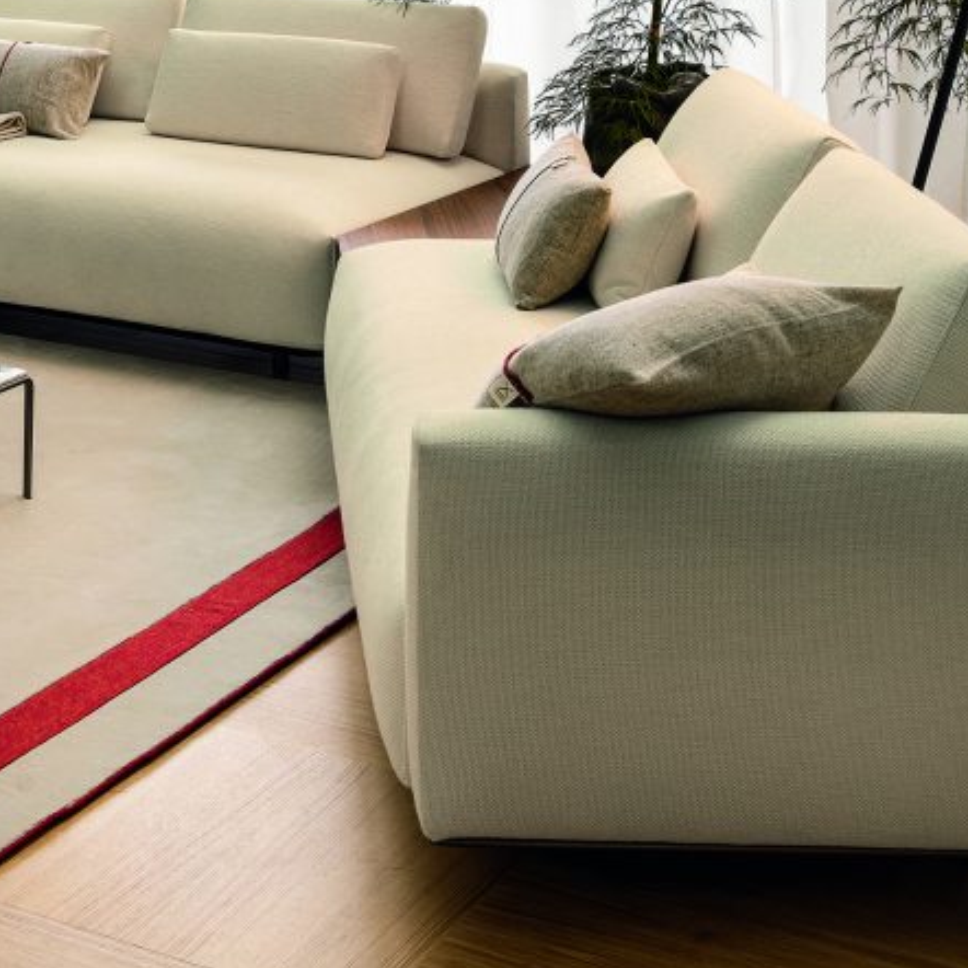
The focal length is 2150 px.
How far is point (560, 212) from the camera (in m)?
3.637
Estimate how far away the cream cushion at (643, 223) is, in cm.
354.3
